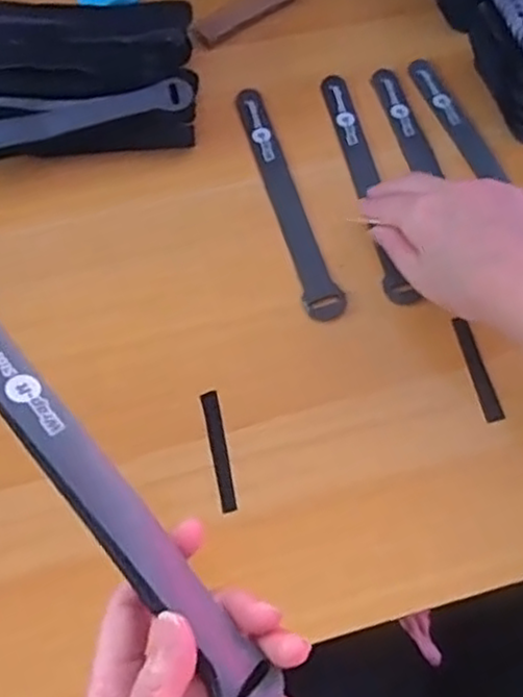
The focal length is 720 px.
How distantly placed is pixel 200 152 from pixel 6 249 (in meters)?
0.149

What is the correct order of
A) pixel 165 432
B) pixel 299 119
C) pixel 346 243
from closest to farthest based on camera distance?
pixel 165 432 → pixel 346 243 → pixel 299 119

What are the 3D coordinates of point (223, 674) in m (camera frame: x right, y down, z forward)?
(-0.013, 0.120, 0.277)

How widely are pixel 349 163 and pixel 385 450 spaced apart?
21.5cm

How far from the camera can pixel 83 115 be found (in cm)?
50.5

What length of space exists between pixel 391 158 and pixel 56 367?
26.7cm

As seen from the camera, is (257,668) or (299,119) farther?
(299,119)

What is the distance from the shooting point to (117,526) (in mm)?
291

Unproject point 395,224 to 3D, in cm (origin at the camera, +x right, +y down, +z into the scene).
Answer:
(8.0, -7.4, 41.6)

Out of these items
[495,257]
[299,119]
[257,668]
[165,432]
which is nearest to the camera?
[257,668]

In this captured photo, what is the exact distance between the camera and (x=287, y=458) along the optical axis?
0.426 metres

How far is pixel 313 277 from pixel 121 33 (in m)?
0.242

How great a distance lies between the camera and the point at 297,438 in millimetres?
431

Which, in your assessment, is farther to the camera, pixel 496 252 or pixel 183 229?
pixel 183 229

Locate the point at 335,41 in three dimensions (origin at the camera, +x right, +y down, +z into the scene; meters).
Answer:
(0.060, -0.249, 0.565)

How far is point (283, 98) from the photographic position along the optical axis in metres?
0.542

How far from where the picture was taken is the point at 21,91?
0.544m

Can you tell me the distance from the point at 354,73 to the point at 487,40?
0.104 meters

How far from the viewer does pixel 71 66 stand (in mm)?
539

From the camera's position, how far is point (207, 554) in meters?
0.400

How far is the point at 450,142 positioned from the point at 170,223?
0.693 ft

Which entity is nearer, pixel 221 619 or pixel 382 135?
pixel 221 619

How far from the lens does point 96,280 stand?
0.477 m
